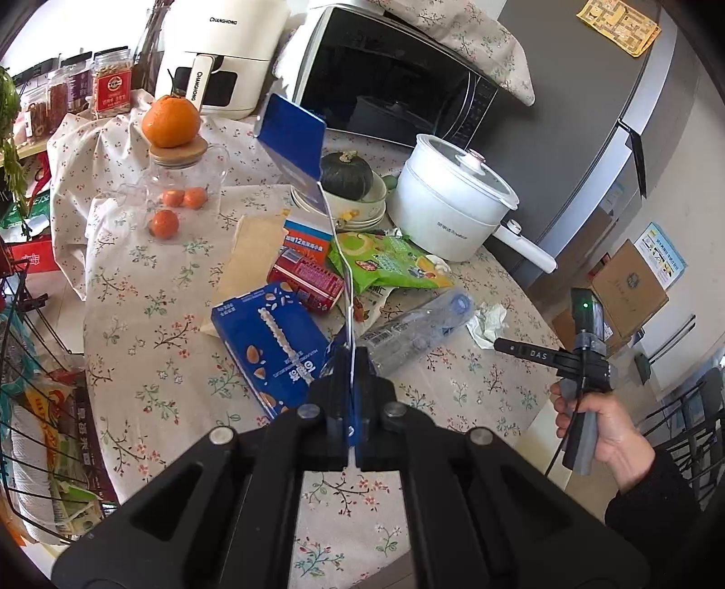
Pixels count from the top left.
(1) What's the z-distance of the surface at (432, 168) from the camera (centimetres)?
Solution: 42.3 cm
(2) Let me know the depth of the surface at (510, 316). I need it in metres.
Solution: 0.490 m
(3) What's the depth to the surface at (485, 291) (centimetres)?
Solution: 51.5 cm
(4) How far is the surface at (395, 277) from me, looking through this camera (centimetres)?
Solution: 35.5 cm
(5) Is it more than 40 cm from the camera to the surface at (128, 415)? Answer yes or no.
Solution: no
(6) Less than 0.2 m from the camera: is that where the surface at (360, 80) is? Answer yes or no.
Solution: no
